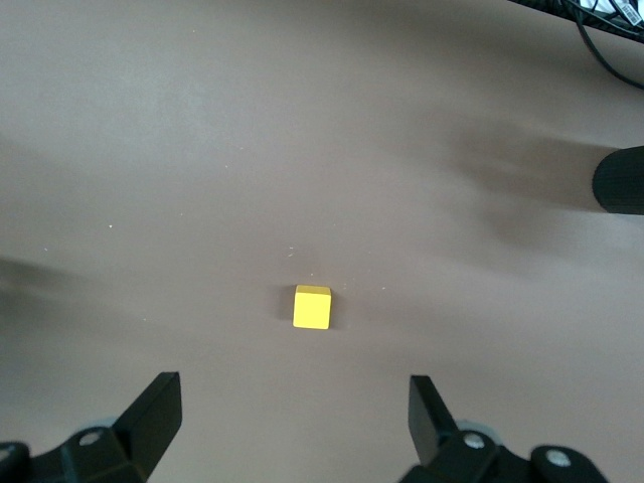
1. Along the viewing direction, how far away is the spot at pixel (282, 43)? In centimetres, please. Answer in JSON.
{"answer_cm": 54.3}
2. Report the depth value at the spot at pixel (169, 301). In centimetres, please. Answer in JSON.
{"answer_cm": 58.5}
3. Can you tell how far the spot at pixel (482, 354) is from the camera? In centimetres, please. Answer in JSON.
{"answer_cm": 60.7}
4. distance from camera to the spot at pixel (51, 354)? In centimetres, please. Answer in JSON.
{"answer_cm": 59.1}
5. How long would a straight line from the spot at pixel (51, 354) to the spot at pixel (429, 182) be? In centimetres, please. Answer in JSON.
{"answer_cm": 62.8}
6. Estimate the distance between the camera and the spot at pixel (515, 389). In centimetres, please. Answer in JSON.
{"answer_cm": 61.5}
